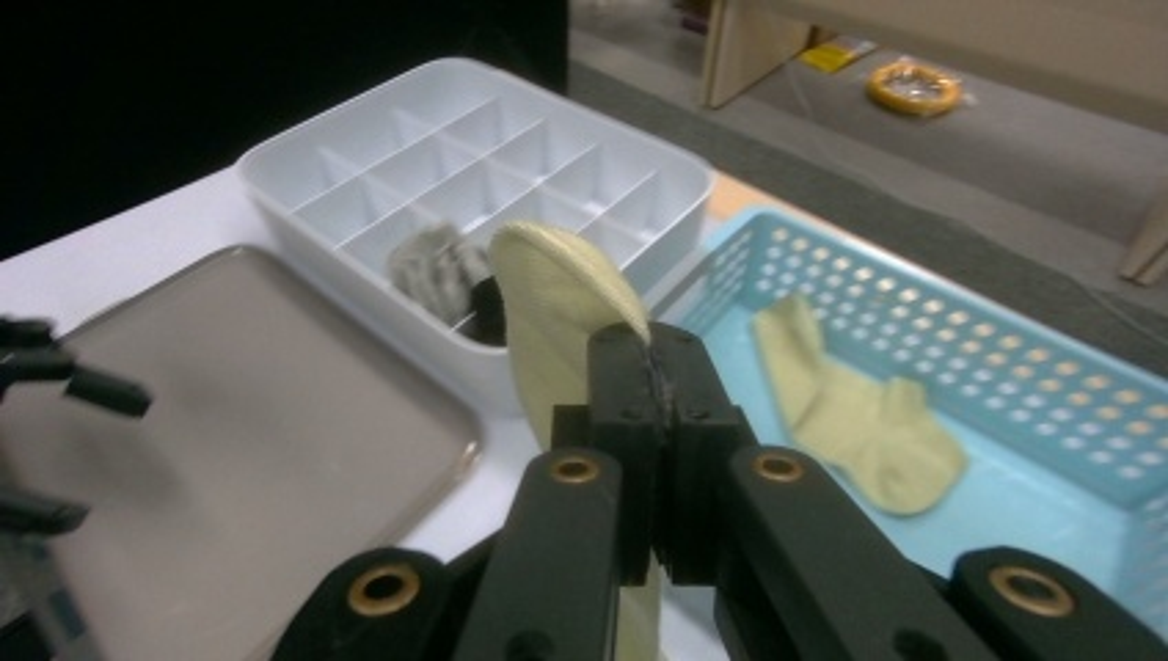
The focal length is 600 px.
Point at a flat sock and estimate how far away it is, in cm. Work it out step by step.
Pixel: (863, 420)
Endpoints: (752, 334), (951, 485)
Apparent span = √((951 - 752)² + (485 - 334)²) = 250 px
Actual span ≈ 15.3 cm
Depth = focal length · actual span / apparent span = 600 · 15.3 / 250 = 36.7 cm
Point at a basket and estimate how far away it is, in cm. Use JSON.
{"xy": [1017, 373], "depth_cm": 35.4}
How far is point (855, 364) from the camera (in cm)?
42.2
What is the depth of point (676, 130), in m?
1.81
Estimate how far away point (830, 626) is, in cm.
4.8
